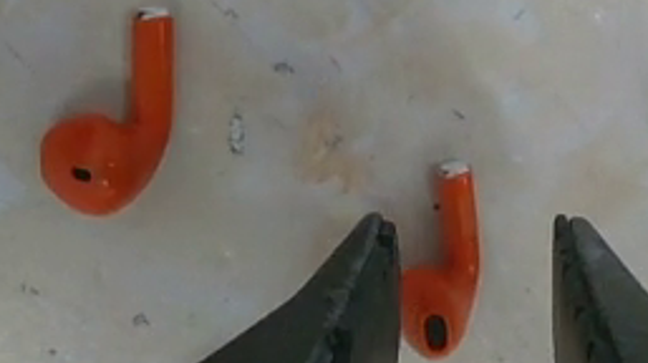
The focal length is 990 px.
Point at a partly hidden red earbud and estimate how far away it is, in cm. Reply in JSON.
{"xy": [97, 160], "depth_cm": 14.6}
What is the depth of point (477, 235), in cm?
17.1
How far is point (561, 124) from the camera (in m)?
0.174
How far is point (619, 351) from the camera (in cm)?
9.2
